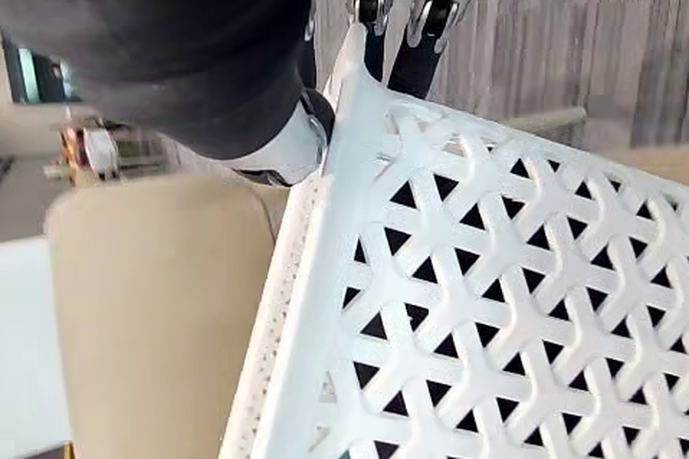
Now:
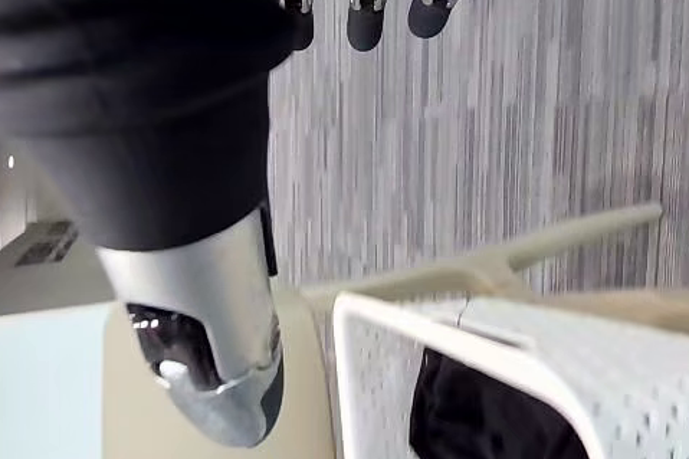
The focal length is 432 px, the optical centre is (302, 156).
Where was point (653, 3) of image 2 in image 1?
out of view
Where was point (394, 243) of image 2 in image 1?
hidden
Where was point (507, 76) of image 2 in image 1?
out of view
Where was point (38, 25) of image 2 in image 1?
on the gripper
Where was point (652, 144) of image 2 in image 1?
[581, 52]
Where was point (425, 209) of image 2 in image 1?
hidden
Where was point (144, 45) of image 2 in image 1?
on the gripper
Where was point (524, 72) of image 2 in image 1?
out of view
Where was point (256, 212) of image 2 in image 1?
on the gripper
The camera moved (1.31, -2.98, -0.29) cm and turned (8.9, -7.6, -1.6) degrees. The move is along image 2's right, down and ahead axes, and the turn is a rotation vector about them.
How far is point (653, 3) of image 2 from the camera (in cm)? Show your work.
Same point in image 1: out of view, so can't triangulate
Depth ≈ 62.9 cm
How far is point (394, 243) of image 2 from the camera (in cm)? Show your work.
Same point in image 1: hidden, so can't triangulate
Depth ≈ 132.9 cm
